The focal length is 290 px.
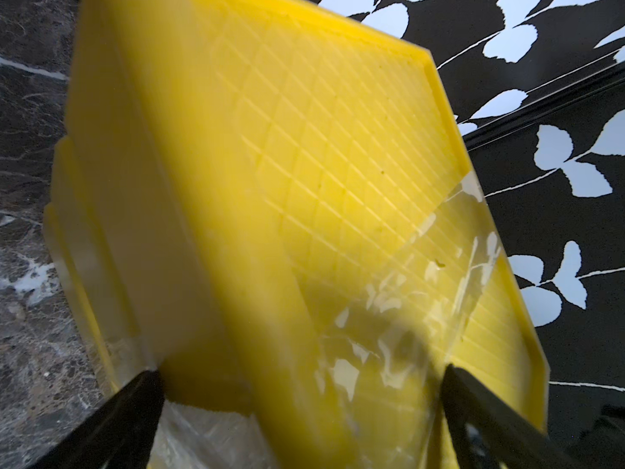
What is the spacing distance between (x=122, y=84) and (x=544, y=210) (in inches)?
30.18

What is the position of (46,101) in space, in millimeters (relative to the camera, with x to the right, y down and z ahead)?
(-216, -102, 216)

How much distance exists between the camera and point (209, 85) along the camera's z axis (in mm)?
58

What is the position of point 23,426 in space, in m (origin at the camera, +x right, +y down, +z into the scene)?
(-0.181, 0.113, 0.176)

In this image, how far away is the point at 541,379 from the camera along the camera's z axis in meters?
0.165

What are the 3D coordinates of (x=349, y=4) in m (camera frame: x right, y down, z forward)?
(0.044, -0.264, 0.340)

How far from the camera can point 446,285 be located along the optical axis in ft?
0.400

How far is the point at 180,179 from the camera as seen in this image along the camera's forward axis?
56mm

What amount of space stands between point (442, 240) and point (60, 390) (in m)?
0.255

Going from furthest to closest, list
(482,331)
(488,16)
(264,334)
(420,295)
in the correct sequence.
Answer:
1. (488,16)
2. (482,331)
3. (420,295)
4. (264,334)

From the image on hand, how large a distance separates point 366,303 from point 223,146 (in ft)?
0.184

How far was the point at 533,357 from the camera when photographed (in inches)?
6.73

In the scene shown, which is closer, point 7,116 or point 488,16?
point 7,116

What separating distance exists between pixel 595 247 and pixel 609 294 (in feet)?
0.261

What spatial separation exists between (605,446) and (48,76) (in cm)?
41.1

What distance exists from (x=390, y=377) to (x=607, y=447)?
0.407ft

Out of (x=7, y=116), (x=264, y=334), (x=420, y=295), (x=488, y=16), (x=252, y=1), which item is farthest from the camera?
(x=488, y=16)

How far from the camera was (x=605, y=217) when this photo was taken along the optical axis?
0.560 m

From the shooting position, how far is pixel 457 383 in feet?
0.300

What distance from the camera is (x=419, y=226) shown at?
4.61 inches

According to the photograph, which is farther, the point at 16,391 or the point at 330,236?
the point at 16,391

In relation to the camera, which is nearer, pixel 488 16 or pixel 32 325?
pixel 32 325

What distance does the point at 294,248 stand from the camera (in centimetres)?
7.1
